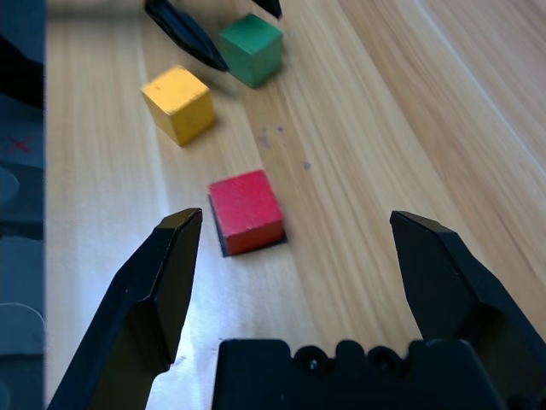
<question>what depth is pixel 221,117 at
Use a full sentence.</question>
<answer>Looking through the camera, pixel 221,117 is about 30.1 cm away.</answer>
<question>the depth at the red block at 246,210? Use a full sentence.</question>
<answer>The camera's distance to the red block at 246,210 comes out to 21.9 cm.</answer>
<question>Tell which is farther away: pixel 326,371 or pixel 215,116. Use a full sentence.</question>
<answer>Between pixel 215,116 and pixel 326,371, the one that lies farther from the camera is pixel 215,116.</answer>
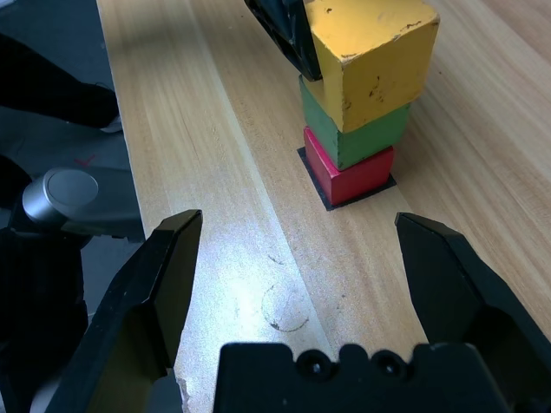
<question>what depth is the green block at 355,132 at
Use a full sentence.</question>
<answer>Looking through the camera, the green block at 355,132 is about 16.4 cm away.</answer>
<question>the depth at the red block at 353,176? Use a full sentence.</question>
<answer>The camera's distance to the red block at 353,176 comes out to 19.7 cm.</answer>
<question>Tell which is farther away: the yellow block at 370,62 or pixel 80,224. Use a full sentence.</question>
<answer>Between pixel 80,224 and the yellow block at 370,62, the one that lies farther from the camera is pixel 80,224.</answer>
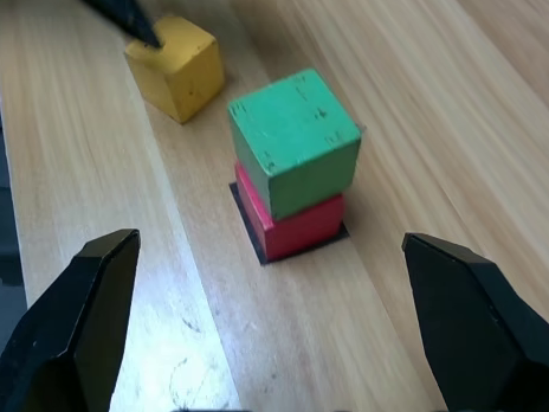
<question>what depth is the green block at 297,140 at
Use a full sentence.</question>
<answer>Looking through the camera, the green block at 297,140 is about 18.3 cm away.</answer>
<question>the depth at the red block at 301,224? Use a full sentence.</question>
<answer>The camera's distance to the red block at 301,224 comes out to 21.8 cm.</answer>
<question>Tell which is farther away: pixel 20,21 or pixel 297,109. Use a full sentence.</question>
<answer>Between pixel 297,109 and pixel 20,21, the one that lies farther from the camera is pixel 20,21.</answer>
